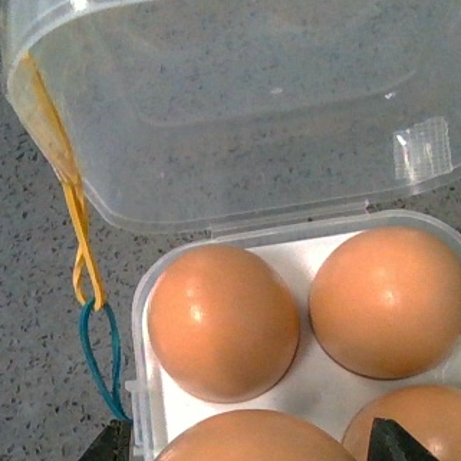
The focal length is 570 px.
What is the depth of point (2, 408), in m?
0.200
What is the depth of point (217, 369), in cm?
14.3
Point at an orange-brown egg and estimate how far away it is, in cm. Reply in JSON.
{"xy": [389, 297], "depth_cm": 13.9}
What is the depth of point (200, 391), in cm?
15.0
